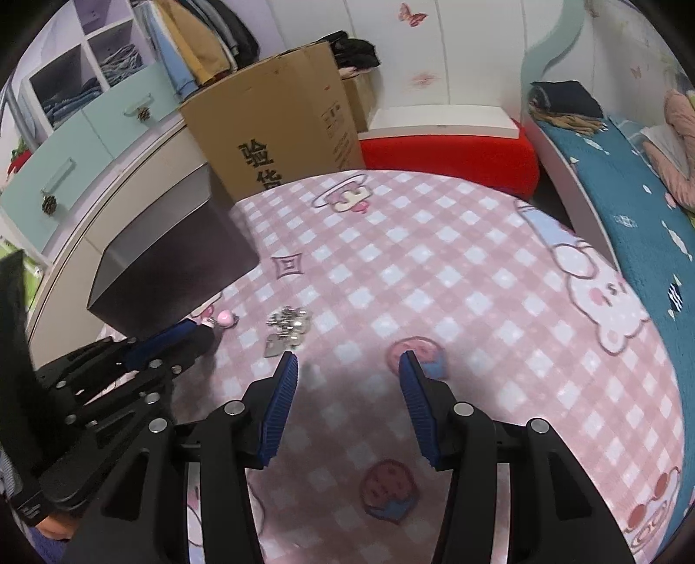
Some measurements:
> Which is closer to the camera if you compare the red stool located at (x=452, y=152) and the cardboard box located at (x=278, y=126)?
Pretty sure it's the cardboard box.
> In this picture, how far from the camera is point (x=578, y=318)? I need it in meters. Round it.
That's 0.11m.
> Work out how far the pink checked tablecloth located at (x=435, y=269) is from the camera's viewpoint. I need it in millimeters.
The camera is 155mm from the pink checked tablecloth located at (x=435, y=269).
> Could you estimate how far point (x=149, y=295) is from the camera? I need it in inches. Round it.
Point (x=149, y=295) sits about 6in away.
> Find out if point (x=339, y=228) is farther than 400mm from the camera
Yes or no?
No.
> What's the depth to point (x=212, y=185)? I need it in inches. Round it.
It's 7in away.
